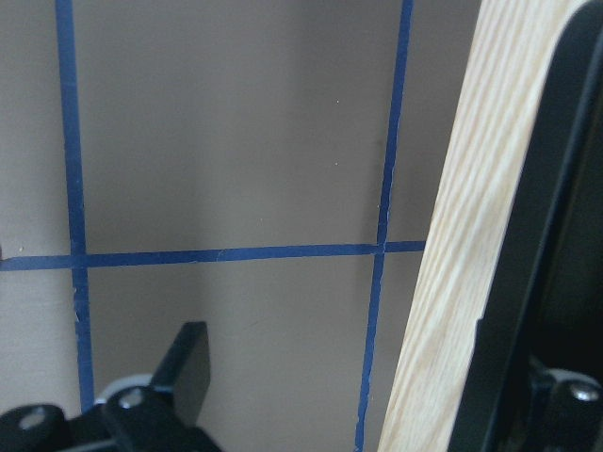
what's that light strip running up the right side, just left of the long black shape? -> it's a strip of pale wood with visible grain.
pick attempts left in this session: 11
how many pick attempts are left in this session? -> there are 11 pick attempts left.
Would the jaws have to travel up or down in the wrist-cam image to be aimed directly at the spot at 528,245? -> up
Quick one: lateral offset from the jaws to the spot at 528,245, in cm? Digits only. Use signs: + is right. -> 4.2
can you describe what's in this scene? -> the camera is looking at a plain grey surface crossed by blue lines that form a grid. a strip of pale wood grain runs up one side next to a long dark shape. black gripper parts with metal screws stick into the view at the bottom.
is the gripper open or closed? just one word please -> open
